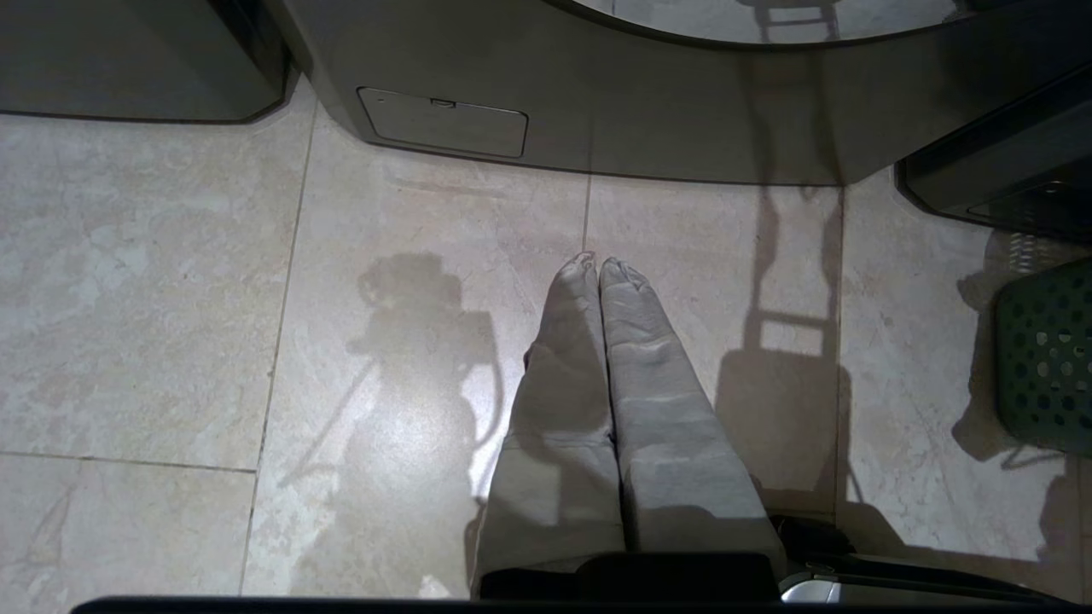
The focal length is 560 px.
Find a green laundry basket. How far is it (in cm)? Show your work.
Location: (1044, 304)
Edges: (1043, 273), (1043, 446)
Apparent size = 446 − 273 = 173 px
Physical size ≈ 20.1 cm
Depth = focal length × physical size ÷ apparent size = 560 × 20.1 ÷ 173 = 65.1 cm
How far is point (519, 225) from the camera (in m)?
0.669
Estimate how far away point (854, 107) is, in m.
0.496
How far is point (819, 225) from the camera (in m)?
0.707
